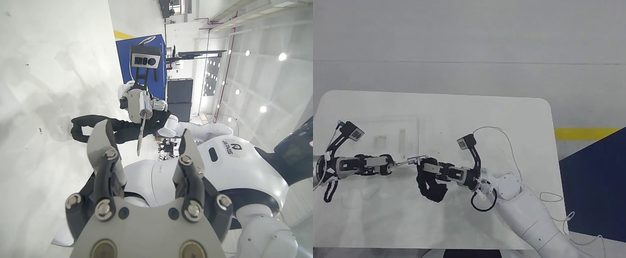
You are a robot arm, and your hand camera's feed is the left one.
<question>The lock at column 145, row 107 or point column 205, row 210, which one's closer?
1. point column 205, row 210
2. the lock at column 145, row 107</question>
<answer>1</answer>
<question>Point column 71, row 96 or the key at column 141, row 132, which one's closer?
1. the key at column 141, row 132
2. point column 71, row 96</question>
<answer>1</answer>
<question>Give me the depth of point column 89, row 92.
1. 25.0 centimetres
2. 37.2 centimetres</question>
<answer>2</answer>
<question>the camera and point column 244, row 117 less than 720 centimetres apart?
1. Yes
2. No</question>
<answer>1</answer>
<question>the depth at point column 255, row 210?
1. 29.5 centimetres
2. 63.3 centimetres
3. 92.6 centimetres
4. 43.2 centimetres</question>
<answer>1</answer>
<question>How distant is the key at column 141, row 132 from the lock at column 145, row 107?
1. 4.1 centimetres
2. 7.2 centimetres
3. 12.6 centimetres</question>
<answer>1</answer>
